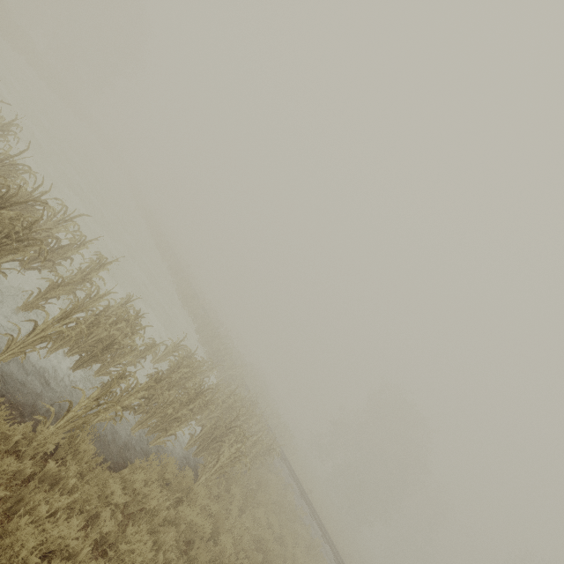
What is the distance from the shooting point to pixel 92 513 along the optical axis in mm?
4312

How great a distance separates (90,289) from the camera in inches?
283

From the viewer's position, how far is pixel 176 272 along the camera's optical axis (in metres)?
30.2

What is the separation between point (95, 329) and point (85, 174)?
24.2m

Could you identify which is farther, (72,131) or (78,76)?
(78,76)

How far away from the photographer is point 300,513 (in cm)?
1622

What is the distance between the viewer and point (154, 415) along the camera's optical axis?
7.13 meters

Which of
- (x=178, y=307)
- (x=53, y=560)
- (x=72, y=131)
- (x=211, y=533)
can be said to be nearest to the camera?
(x=53, y=560)

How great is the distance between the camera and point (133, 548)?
13.8ft

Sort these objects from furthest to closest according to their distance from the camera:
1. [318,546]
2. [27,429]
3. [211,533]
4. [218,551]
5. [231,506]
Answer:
1. [318,546]
2. [231,506]
3. [211,533]
4. [218,551]
5. [27,429]

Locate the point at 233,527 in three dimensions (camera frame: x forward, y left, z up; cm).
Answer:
(809, 138, -704)

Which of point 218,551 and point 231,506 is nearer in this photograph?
point 218,551

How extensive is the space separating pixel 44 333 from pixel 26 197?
3.75m

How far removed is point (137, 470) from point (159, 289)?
19.1 meters

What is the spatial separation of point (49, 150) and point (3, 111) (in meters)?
3.71

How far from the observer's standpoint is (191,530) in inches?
248

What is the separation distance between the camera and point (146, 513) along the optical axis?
5258 mm

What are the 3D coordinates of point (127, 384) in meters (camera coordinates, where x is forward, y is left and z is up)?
(6.02, 3.30, -2.19)

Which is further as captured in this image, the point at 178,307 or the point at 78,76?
the point at 78,76

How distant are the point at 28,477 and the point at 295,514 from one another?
47.6 ft

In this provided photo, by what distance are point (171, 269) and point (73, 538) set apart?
1165 inches
